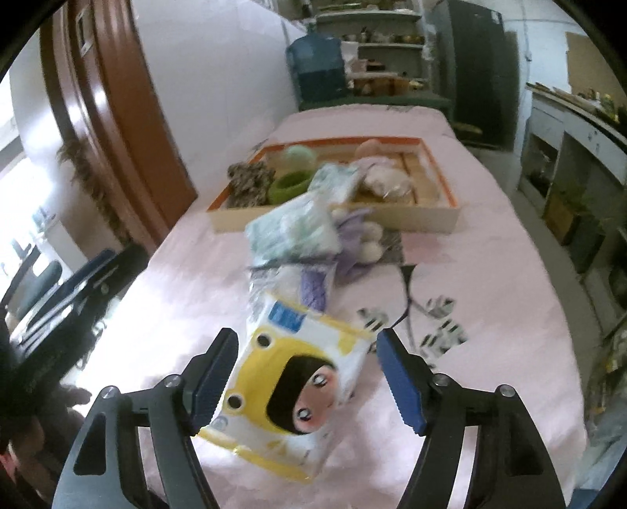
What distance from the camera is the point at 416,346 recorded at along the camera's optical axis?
0.161m

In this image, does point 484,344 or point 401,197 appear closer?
point 484,344

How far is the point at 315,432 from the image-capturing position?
122mm

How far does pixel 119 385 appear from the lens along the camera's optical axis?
0.549 feet

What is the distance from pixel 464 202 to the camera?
0.266m

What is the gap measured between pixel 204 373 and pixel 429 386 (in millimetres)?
80

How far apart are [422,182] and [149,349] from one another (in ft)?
1.287

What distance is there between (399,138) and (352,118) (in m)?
0.333

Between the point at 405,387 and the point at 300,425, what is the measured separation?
3.09 inches

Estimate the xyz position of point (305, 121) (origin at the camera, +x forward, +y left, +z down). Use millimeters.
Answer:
(666, 13, -464)

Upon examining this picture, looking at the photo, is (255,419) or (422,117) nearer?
(255,419)

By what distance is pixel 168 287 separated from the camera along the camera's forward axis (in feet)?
0.821

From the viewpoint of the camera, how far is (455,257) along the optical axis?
0.685 feet

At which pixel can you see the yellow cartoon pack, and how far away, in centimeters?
(297, 391), 13.0 centimeters

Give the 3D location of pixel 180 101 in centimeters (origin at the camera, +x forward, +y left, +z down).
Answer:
(31.7, 23.8, -30.5)

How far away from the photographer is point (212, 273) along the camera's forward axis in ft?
0.829

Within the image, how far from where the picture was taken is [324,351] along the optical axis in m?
0.147
